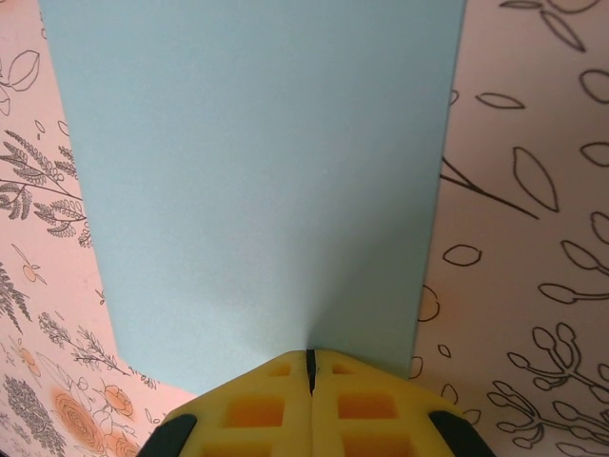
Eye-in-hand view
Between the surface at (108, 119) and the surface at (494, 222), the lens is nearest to the surface at (494, 222).
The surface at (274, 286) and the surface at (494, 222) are 2.0 in apart.
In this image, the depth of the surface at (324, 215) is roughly 3.0 in.
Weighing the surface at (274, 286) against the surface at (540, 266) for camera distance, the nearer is the surface at (540, 266).
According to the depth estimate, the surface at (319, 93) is 2.7 in from the camera.
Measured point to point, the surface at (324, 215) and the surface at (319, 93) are 0.9 in apart.
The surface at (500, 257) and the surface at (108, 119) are 3.8 in apart.
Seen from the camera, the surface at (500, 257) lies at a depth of 2.5 in.
